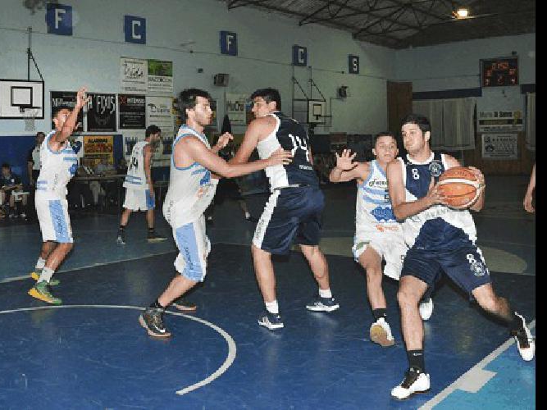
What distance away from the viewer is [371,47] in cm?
2782

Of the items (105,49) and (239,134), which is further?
(239,134)

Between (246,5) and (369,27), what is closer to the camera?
(246,5)

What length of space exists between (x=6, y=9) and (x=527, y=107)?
62.9 ft

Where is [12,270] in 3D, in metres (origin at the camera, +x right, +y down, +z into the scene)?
(-3.10, 0.78, 8.21)

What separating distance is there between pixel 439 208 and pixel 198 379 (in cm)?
187

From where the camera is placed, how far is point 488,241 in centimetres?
1054

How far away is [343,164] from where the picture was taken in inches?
215

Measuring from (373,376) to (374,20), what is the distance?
2257 cm

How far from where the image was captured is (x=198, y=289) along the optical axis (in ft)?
23.4

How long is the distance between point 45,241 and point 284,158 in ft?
10.4

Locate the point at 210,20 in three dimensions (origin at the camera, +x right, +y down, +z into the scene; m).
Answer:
(-1.79, -5.22, 19.73)

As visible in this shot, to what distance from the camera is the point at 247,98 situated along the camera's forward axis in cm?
2103

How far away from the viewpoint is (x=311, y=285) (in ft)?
24.0

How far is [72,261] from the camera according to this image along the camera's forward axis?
344 inches

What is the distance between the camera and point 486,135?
27607 millimetres

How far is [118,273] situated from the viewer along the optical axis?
26.2ft

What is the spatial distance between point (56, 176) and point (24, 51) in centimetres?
941

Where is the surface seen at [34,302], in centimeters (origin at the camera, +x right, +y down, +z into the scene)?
(-226, 93, 653)

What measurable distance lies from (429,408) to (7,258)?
676cm

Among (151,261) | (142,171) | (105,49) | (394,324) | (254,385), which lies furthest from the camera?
(105,49)

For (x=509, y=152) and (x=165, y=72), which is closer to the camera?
(x=165, y=72)

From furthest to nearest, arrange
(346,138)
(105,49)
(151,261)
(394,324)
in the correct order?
(346,138)
(105,49)
(151,261)
(394,324)
